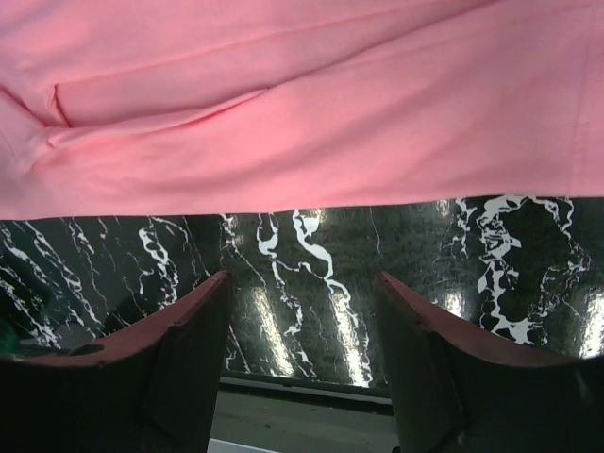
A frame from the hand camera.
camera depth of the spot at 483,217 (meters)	0.250
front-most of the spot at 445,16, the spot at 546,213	spot at 445,16
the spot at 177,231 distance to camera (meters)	0.347
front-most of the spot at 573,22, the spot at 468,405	spot at 468,405
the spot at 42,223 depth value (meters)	0.404
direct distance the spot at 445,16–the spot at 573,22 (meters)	0.060
